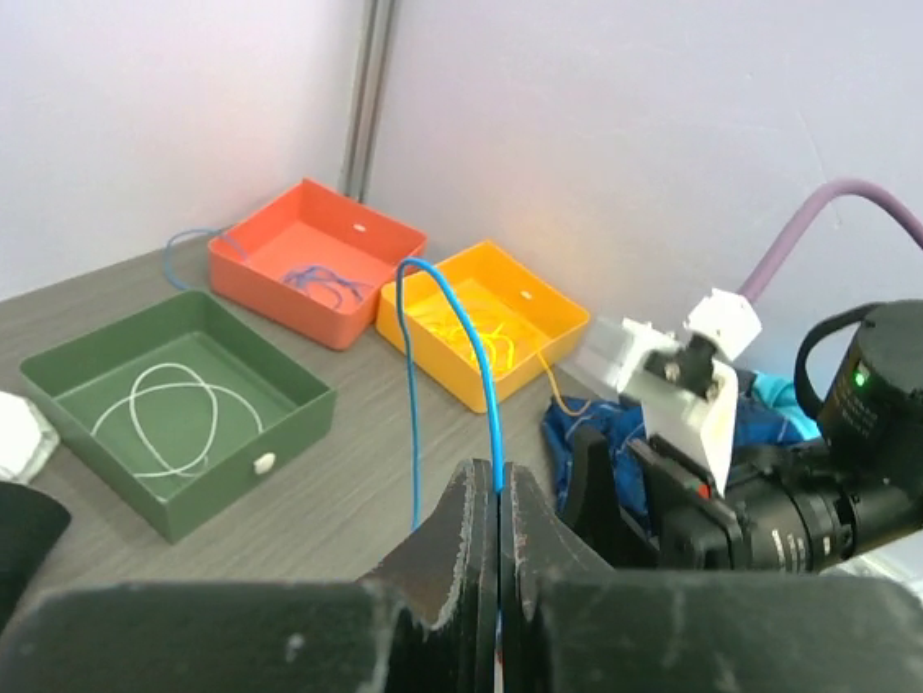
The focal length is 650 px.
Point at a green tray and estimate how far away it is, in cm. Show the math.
Location: (85, 375)
Endpoints: (89, 466), (255, 333)
Apparent size = √((255 - 89)² + (466 - 333)²) = 213 px
True size ≈ 19.2 cm
Depth = focal length × true size / apparent size = 650 × 19.2 / 213 = 58.6 cm
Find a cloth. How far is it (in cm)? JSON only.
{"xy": [761, 425], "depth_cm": 61.8}
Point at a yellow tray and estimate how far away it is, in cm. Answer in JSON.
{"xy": [529, 326], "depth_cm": 86.1}
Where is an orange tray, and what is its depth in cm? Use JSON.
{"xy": [315, 228], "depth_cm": 87.0}
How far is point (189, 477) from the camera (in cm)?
56.8
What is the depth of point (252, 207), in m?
0.84
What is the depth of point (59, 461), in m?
0.55
